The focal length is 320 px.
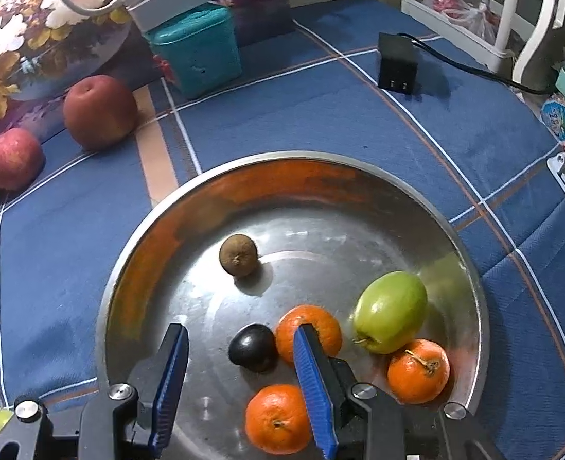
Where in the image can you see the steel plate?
[433,217]

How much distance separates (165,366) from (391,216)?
17.0cm

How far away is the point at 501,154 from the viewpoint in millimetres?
247

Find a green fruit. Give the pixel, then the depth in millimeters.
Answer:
[390, 311], 155 millimeters

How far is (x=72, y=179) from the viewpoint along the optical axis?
267 millimetres

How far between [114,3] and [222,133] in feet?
0.576

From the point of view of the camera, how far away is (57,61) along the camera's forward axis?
0.844 ft

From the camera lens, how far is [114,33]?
272 mm

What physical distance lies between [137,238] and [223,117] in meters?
0.152

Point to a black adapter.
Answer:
(397,68)

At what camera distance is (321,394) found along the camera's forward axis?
0.248ft

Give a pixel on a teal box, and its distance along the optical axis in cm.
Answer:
(196,47), 25.9 cm

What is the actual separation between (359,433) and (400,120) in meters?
0.271

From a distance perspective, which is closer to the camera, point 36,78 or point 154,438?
point 154,438

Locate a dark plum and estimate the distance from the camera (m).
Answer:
(253,347), 0.165 m

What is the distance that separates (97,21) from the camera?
0.825 feet

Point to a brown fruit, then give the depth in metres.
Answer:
(239, 254), 0.192 metres

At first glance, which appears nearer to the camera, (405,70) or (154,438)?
(154,438)

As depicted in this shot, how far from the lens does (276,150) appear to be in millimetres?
258

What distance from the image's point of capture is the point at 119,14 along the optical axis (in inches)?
10.16

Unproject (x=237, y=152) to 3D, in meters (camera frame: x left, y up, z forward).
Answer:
(0.037, 0.066, 0.261)

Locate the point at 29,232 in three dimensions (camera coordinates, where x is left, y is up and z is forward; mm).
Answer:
(250, 2, 240)

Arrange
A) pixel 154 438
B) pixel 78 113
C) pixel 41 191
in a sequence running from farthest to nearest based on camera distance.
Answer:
pixel 41 191 > pixel 78 113 > pixel 154 438
